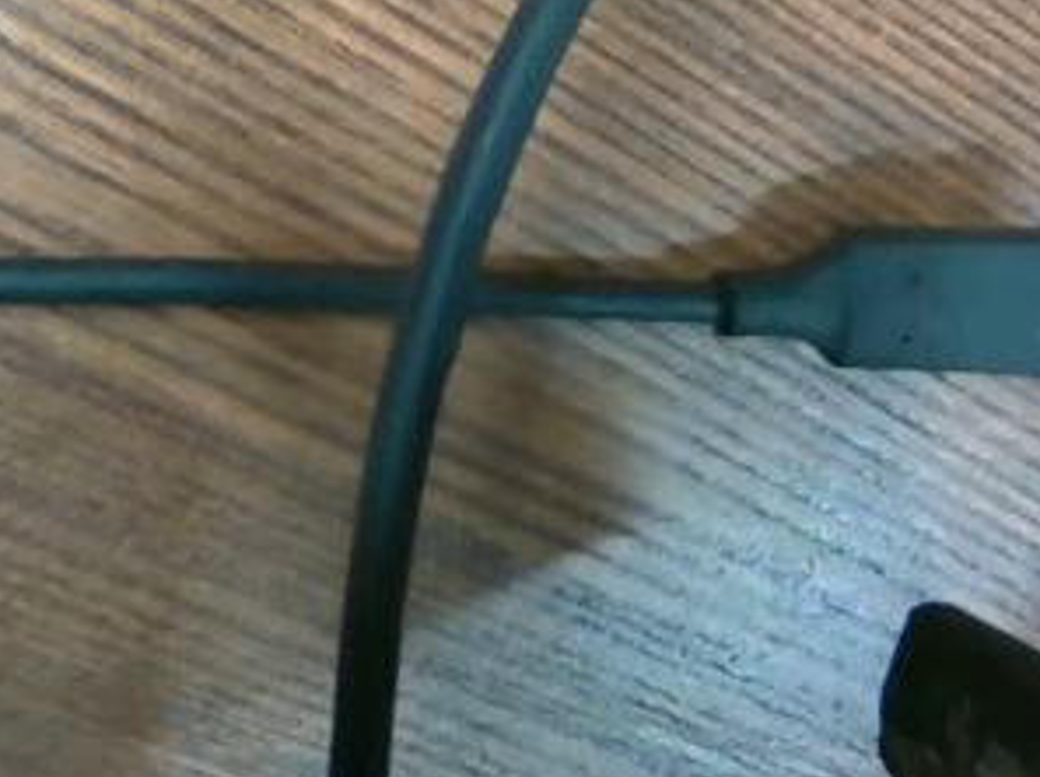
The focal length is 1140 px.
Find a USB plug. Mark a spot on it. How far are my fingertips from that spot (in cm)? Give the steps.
Where the fingertips would meet: pixel (344, 656), depth ≈ 9.5 cm
USB plug: pixel (989, 302), depth ≈ 11.0 cm
Ahead = object depth - fingertip depth = 11.0 - 9.5 = 1.5 cm
Right of the fingertips ≈ 6.3 cm
Down from the fingertips ≈ -2.9 cm
Straight-line distance = sqrt(ahead^2 + right^2 + down^2) = sqrt(1.5^2 + 6.3^2 + (-2.9)^2) = 7.1 cm
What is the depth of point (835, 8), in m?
0.114
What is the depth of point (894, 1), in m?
0.116
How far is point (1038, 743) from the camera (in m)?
0.076
